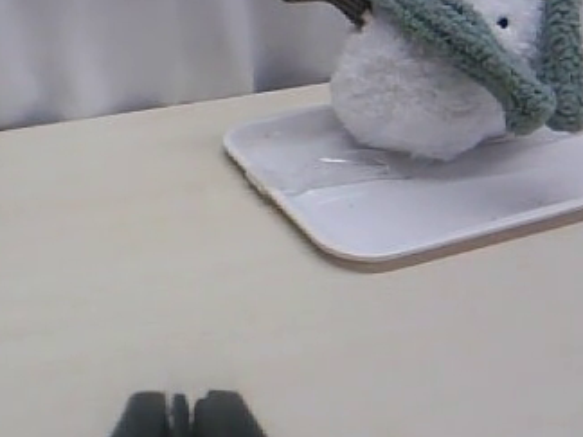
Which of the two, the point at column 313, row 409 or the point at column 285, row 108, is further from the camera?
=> the point at column 285, row 108
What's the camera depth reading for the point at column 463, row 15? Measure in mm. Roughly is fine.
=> 523 millimeters
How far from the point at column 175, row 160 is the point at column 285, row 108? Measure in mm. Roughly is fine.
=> 118 millimeters
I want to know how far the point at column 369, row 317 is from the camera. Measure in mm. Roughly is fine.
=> 458 millimeters
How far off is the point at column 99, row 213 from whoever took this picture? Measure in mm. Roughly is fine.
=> 550 millimeters
